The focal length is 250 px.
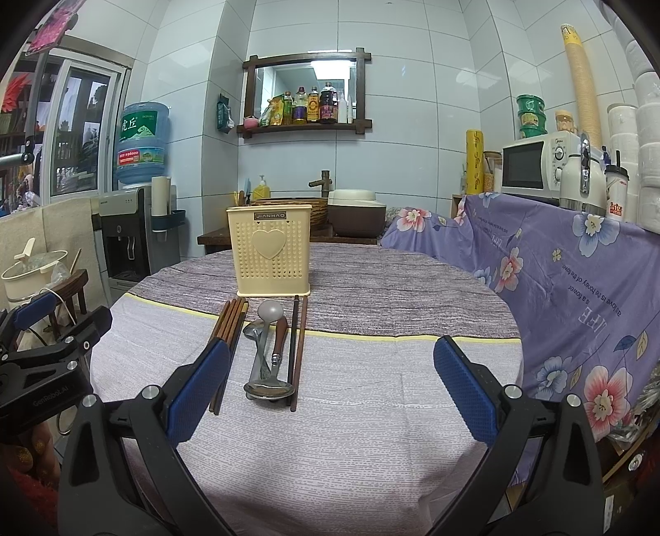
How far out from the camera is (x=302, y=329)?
0.331 m

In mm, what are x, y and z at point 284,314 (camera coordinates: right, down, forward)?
(-70, 74, 378)

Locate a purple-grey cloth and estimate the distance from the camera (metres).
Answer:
(371,412), 0.195 metres

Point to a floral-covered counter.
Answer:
(577, 268)

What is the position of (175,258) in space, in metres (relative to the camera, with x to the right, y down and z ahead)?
(-0.778, -0.038, 1.102)

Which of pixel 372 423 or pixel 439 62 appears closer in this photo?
pixel 372 423

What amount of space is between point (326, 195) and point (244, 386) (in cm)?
121.9

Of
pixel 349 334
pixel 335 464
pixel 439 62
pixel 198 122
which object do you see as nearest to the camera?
pixel 335 464

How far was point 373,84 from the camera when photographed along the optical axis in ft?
3.874

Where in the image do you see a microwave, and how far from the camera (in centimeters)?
[536, 165], 65.9 centimeters

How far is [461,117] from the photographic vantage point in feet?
3.889

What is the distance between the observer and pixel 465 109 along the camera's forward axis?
116.5 centimetres

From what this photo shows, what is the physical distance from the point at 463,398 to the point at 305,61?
1.668 metres

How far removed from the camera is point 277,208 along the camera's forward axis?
39.1 cm

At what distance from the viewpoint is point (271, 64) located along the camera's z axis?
115.1 cm

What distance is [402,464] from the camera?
0.139 meters

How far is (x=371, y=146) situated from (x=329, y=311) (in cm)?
119.5

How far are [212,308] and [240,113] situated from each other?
1.387m

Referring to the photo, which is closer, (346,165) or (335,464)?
(335,464)

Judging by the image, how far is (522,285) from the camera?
2.004 feet
